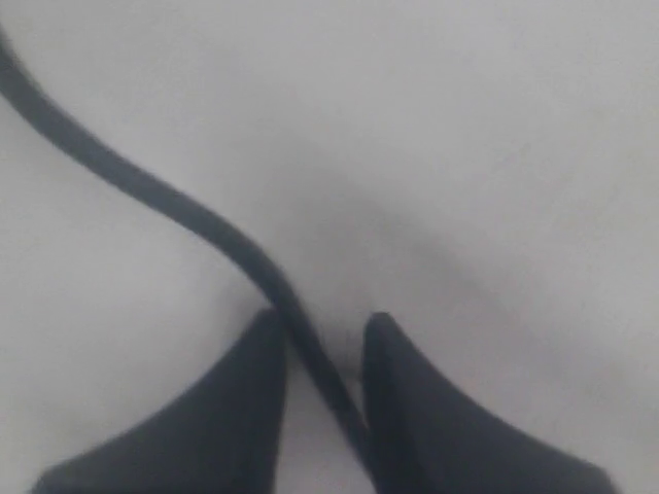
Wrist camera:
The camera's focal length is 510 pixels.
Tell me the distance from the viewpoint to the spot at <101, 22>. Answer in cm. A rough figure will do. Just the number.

12

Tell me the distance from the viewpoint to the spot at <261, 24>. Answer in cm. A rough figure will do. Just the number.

12

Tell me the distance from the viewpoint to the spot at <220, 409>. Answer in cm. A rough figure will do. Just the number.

7

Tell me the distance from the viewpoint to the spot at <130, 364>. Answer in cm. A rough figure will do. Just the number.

12

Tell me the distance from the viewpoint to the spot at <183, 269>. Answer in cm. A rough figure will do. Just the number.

12

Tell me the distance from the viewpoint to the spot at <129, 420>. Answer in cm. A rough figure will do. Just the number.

12

